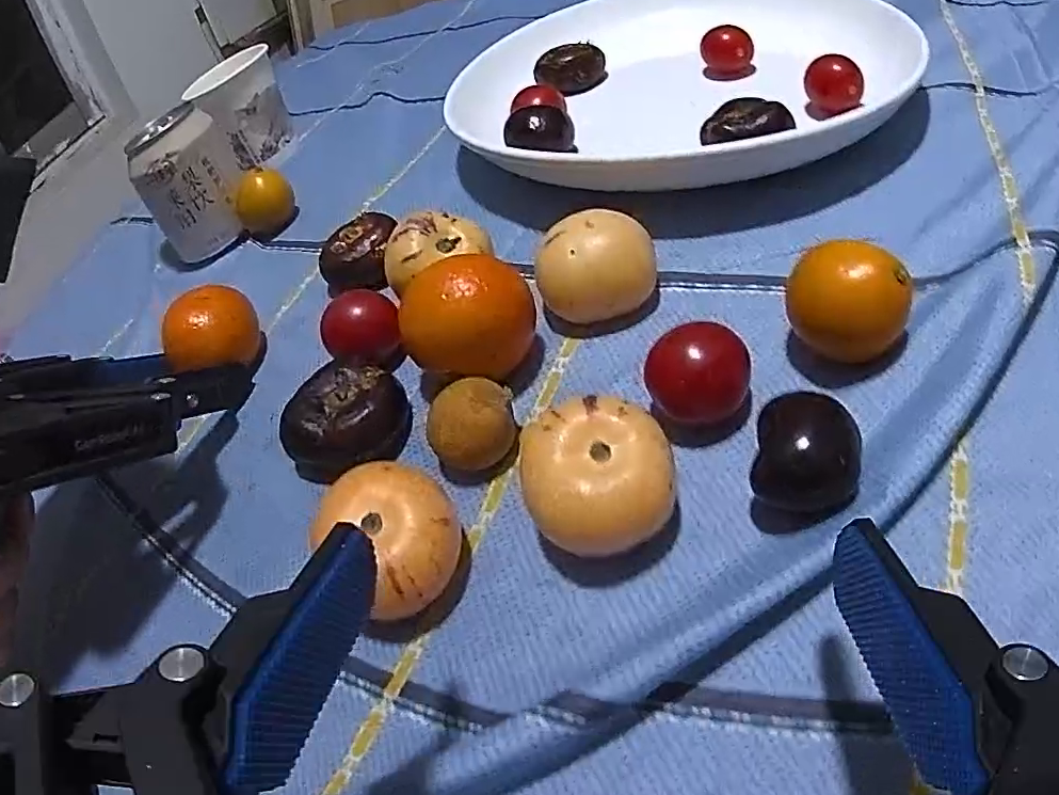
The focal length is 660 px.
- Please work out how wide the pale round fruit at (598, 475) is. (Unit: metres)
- 0.038 m
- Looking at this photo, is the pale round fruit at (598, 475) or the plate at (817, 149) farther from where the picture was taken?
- the plate
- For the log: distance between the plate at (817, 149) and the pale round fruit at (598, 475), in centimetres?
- 16.2 cm
